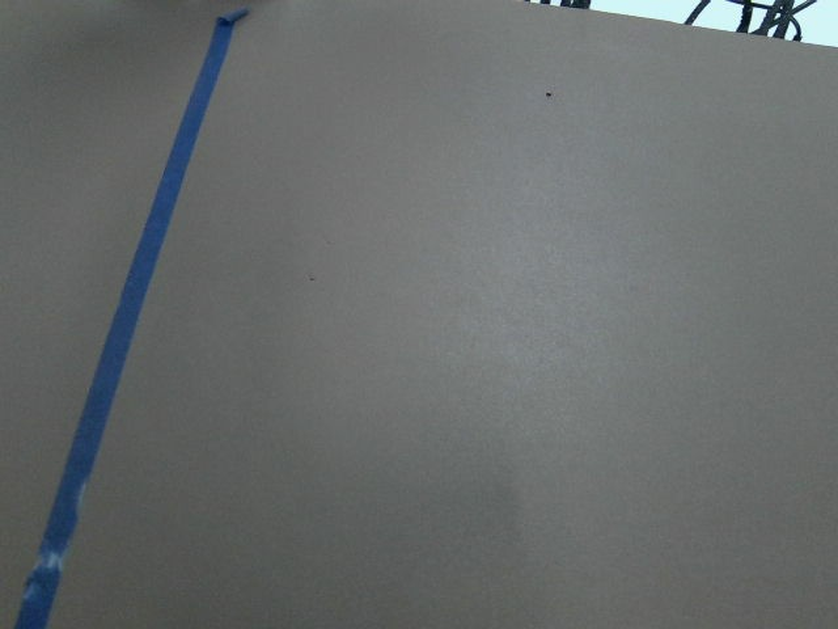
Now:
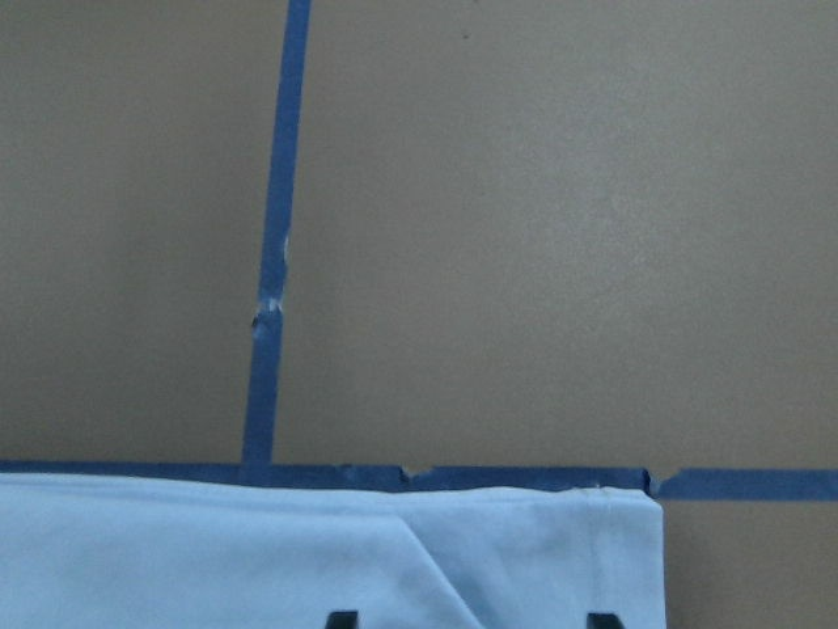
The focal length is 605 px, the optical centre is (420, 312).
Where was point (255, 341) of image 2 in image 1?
[25, 603]
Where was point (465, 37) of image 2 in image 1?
[310, 280]
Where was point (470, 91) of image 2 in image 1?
[304, 338]
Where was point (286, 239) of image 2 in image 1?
[83, 485]
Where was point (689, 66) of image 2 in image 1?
[513, 335]
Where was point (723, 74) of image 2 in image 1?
[542, 347]
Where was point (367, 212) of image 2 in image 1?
[173, 463]
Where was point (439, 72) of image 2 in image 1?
[277, 315]
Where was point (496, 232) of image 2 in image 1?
[299, 497]
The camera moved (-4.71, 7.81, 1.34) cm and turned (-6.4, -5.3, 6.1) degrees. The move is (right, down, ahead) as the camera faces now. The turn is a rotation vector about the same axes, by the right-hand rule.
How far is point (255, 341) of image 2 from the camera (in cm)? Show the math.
Match in image 1: (25, 603)
Lens distortion: small
Without the rotation = (25, 603) rotated by (6.4, 5.3, -6.1) degrees = (142, 545)
Shift in y = 545 - 341 = 204 px
Pixels from centre = 545 - 312 = 233 px
Depth = (focal length · move down - pixels from centre · move ahead) / shift = (605 · 7.81 - 233 · 1.34) / 204 = (4725.05 - 312.22) / 204 = 4412.83 / 204 = 21.6 cm
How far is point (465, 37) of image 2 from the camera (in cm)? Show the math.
Match in image 1: (310, 280)
Lens distortion: small
Without the rotation = (310, 280) rotated by (6.4, 5.3, -6.1) degrees = (360, 221)
Shift in y = 221 - 37 = 184 px
Pixels from centre = 221 - 312 = -91 px
Depth = (focal length · move down - pixels from centre · move ahead) / shift = (605 · 7.81 - (-91) · 1.34) / 184 = (4725.05 - (-121.94)) / 184 = 4846.99 / 184 = 26.3 cm
